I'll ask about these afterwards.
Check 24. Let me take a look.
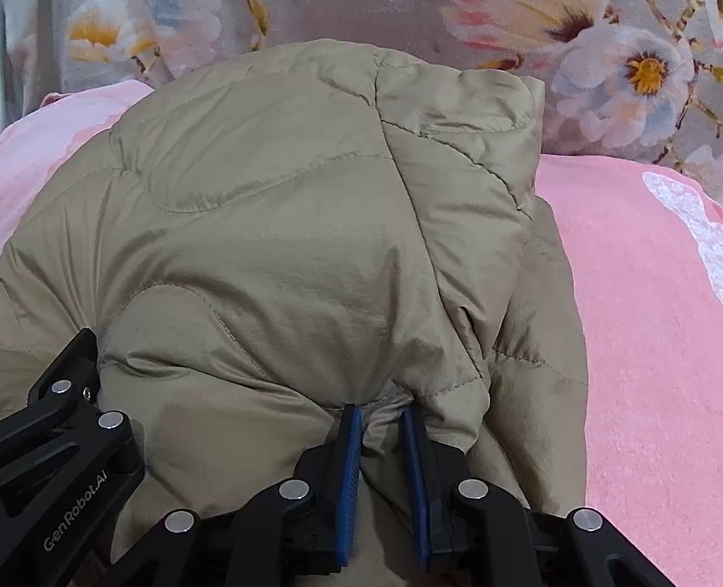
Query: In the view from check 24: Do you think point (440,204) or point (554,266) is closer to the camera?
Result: Point (440,204).
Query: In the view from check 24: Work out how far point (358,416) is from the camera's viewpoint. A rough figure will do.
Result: Around 10cm.
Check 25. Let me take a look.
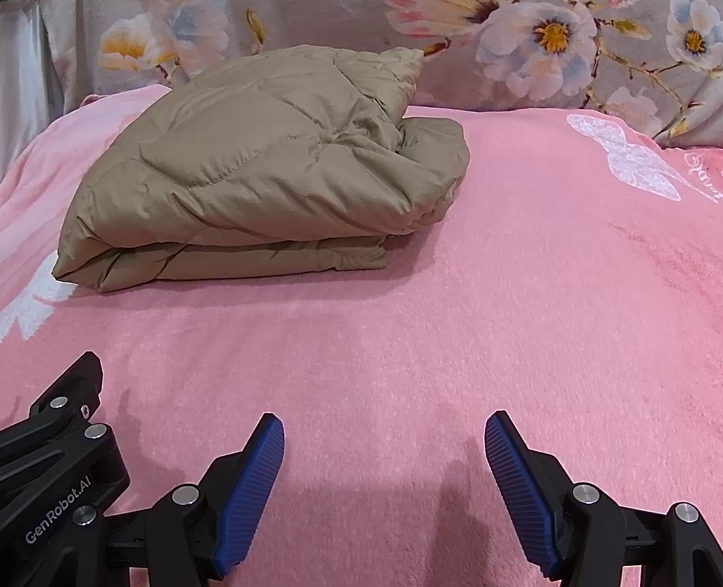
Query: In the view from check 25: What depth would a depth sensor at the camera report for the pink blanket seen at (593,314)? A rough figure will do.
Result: Around 18cm.
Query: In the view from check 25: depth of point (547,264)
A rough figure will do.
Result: Around 22cm.
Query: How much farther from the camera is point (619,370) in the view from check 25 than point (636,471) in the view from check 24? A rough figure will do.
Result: 3cm.
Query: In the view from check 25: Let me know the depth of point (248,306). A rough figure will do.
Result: Around 20cm.
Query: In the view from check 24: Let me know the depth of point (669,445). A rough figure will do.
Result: Around 13cm.
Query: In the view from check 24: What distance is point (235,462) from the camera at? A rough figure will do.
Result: Around 9cm.
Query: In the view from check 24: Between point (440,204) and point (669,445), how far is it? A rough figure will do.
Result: Around 17cm.
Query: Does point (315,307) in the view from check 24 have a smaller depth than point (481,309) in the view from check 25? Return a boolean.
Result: True
